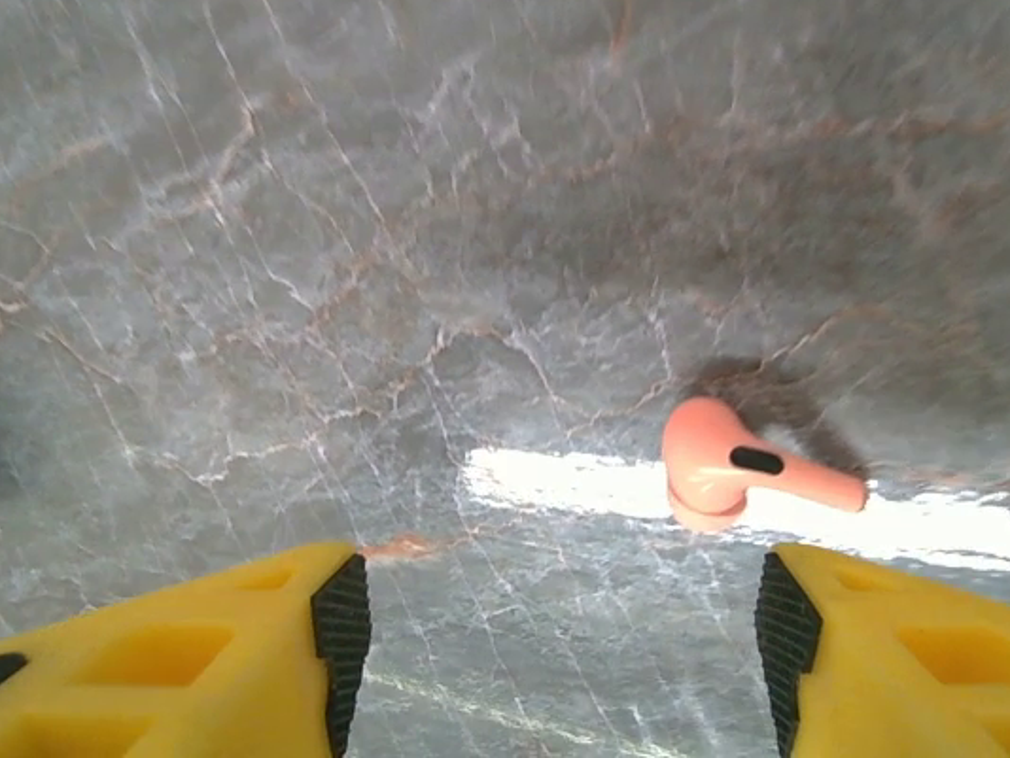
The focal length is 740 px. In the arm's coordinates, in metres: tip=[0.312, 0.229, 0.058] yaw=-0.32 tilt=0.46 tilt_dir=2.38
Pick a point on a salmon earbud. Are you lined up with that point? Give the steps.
Salmon earbud: pixel (751, 465)
Where the gripper would land: (658, 441)
Gap right in the image ≈ 0.018 m
Gap up in the image ≈ 0.005 m (measured parallel to the ground, though from here the point appears below the landing spot)
Image right, in the arm's axes = (cos(yaw), sin(yaw)) = (cos(-0.32), sin(-0.32)) = (0.949, -0.315)
Image up, in the arm's axes = (-sin(yaw), cos(yaw)) = (0.315, 0.949)
Move = gap right · image right + gap up · image up = 0.018 · (0.949, -0.315) + 0.005 · (0.315, 0.949) = (0.019, -0.001) m
Goal = tip + move = (0.312, 0.229) + (0.019, -0.001) = (0.331, 0.228) m
Distance to move = √(0.019² + (-0.001)²) = 0.019 m
Lined up (within 0.02 m)? 0.019 < 0.02, so yes
